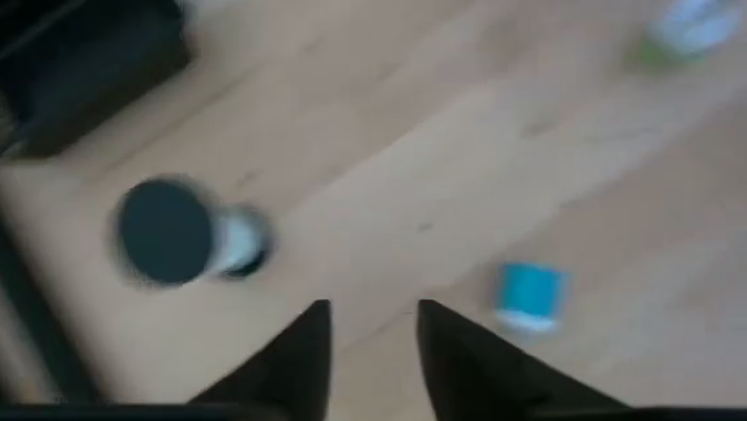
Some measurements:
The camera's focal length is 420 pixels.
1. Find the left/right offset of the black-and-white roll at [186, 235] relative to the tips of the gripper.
The horizontal offset in the image from the tool tip to the black-and-white roll at [186, 235] is 7.0cm left.
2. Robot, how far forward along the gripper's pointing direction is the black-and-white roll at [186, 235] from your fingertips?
For the fingertips to be even with the black-and-white roll at [186, 235], the arm must advance 6.5cm.
